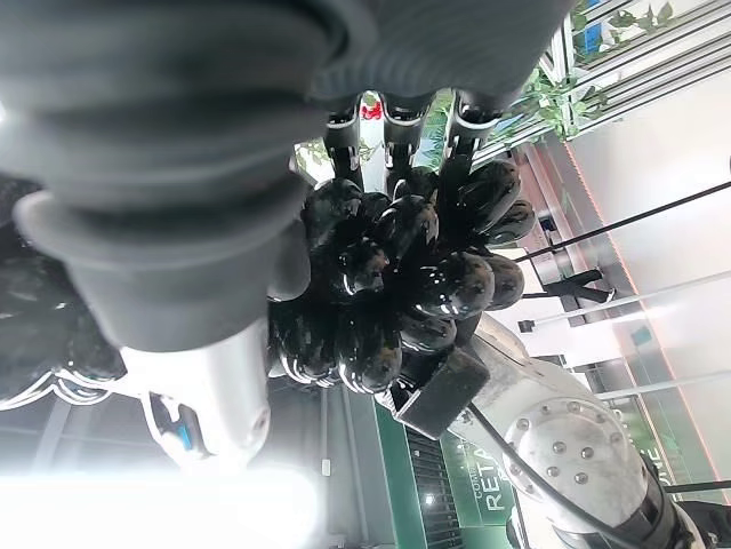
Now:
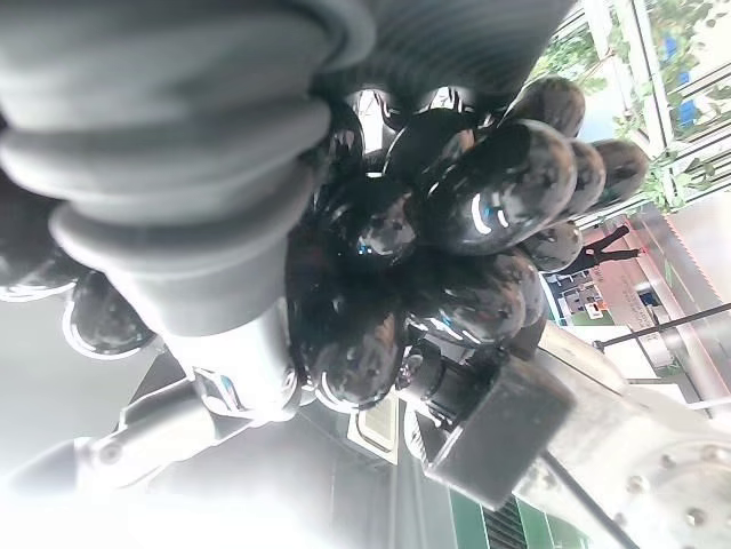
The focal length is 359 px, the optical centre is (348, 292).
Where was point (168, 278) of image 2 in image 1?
on the gripper
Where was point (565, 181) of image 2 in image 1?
moved
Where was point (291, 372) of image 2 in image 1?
moved
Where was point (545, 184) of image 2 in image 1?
moved
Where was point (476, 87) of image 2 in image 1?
on the gripper
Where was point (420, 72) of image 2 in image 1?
on the gripper
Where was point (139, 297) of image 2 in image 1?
on the gripper
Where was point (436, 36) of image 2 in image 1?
on the gripper
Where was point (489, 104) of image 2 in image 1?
on the gripper
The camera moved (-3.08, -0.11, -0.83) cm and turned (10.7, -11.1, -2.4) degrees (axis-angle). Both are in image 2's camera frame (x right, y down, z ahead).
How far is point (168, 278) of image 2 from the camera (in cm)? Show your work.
Same point in image 1: it moves with the camera, so can't triangulate
Estimated depth ≈ 5.7 cm
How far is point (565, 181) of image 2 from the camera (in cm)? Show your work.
Same point in image 1: it moved, so can't triangulate
Estimated depth ≈ 7.8 cm
